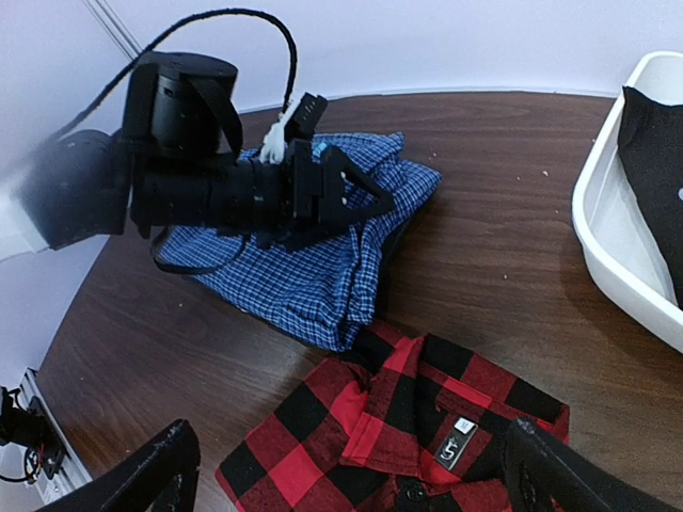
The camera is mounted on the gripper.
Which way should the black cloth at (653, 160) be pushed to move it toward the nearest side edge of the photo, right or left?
right
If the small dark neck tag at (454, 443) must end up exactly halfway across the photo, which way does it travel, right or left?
left
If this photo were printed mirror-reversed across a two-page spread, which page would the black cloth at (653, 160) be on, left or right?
left
